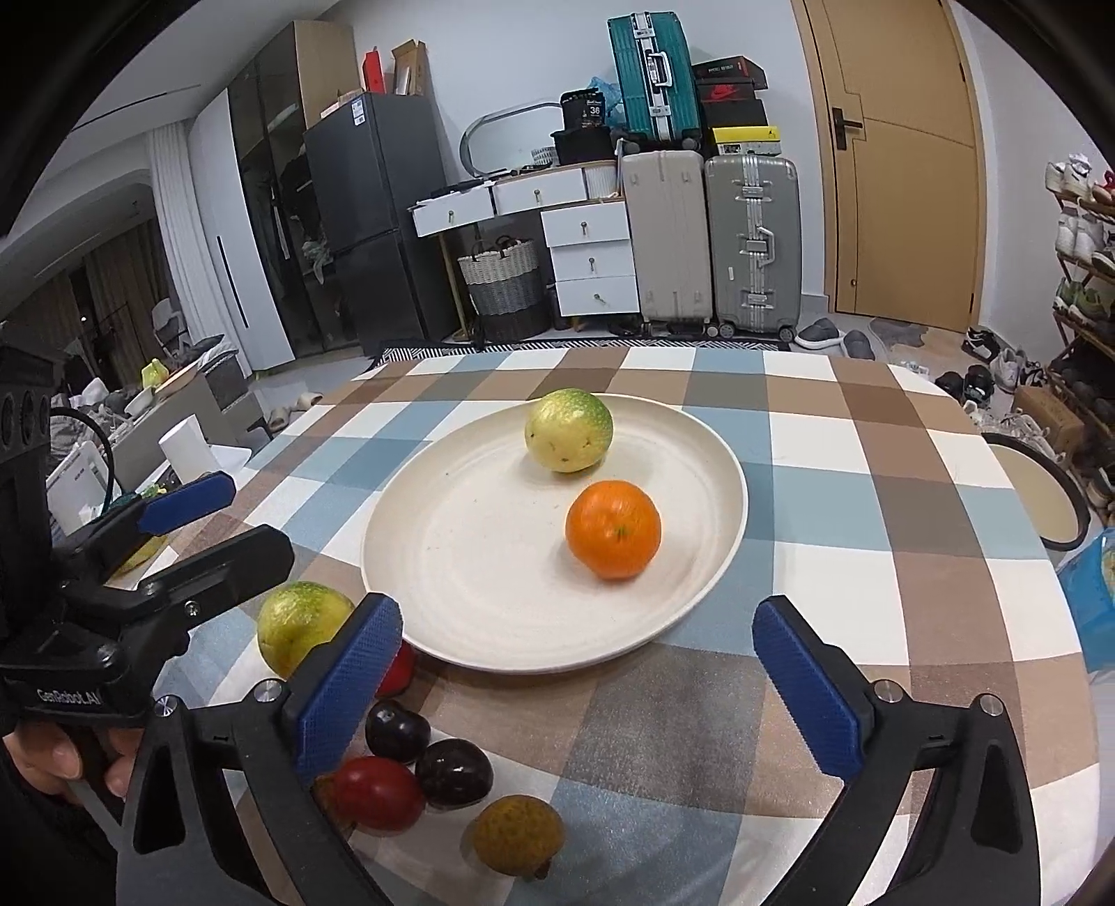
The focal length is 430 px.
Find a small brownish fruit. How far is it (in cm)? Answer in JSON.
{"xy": [518, 835], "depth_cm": 9.8}
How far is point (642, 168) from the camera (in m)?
1.38
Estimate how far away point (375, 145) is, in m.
1.48
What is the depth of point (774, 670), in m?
0.09
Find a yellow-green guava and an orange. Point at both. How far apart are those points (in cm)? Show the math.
Yellow-green guava: pixel (568, 431), depth ≈ 25.9 cm
Orange: pixel (613, 530), depth ≈ 19.8 cm
Difference in the image plane ≈ 5.8 cm
Depth difference = 25.9 − 19.8 = 6.1 cm
Total distance = √(difference in the image plane² + depth difference²) = √(5.8² + 6.1²) = 8.4 cm
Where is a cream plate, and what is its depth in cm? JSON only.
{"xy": [473, 557], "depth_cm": 23.4}
